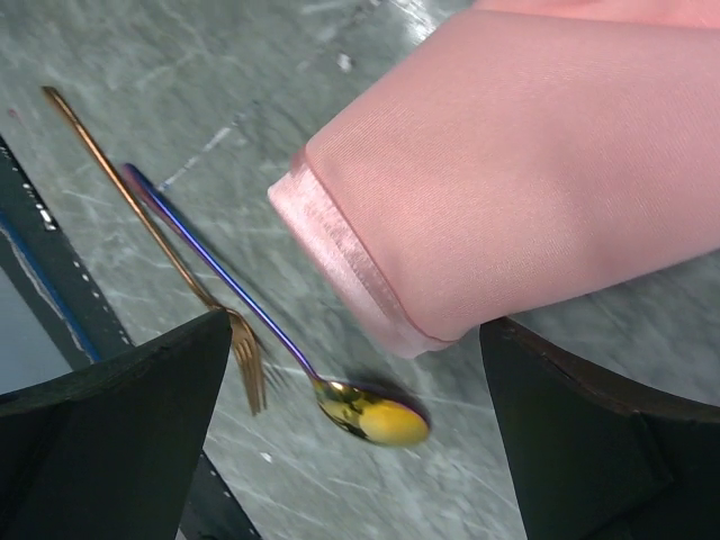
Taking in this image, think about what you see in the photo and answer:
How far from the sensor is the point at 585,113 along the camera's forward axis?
10.1 cm

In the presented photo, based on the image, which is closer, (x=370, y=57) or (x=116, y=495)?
(x=116, y=495)

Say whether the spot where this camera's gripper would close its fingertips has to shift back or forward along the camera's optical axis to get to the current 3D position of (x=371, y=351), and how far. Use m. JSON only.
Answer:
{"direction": "forward", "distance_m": 0.052}

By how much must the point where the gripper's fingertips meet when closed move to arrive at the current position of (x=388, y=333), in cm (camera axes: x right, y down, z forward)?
(1.2, 0.3, -0.7)

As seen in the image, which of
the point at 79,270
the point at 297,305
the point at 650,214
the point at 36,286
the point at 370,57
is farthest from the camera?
the point at 36,286

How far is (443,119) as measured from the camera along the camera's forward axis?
0.114m

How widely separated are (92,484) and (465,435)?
15.2cm

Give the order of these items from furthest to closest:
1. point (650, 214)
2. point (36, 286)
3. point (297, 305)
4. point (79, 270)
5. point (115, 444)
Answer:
point (36, 286) > point (79, 270) > point (297, 305) > point (650, 214) > point (115, 444)

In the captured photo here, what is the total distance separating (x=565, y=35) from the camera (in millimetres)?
100

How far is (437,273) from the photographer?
0.127m

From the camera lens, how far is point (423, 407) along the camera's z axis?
200mm

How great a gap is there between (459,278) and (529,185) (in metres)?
0.031

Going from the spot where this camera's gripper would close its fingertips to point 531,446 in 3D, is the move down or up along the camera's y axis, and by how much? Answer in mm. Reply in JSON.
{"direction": "down", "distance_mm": 24}

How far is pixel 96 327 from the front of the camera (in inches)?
13.21

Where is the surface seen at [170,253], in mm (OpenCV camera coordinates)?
(-110, -8, 245)

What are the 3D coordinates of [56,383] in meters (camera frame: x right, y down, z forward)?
(-0.062, 0.023, 0.087)

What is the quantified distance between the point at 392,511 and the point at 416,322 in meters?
0.161

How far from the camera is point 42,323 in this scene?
1.246 feet

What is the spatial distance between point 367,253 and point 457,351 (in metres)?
0.068

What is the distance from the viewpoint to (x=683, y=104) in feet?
0.308

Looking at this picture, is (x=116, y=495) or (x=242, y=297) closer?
(x=116, y=495)

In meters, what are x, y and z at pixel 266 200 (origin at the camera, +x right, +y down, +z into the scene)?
(-0.045, -0.029, 0.195)

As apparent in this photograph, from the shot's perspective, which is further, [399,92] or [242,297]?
[242,297]

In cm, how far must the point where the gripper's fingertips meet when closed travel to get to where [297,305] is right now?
7.0

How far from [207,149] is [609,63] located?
164 millimetres

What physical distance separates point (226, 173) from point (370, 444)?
0.153 m

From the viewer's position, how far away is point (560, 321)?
0.151 metres
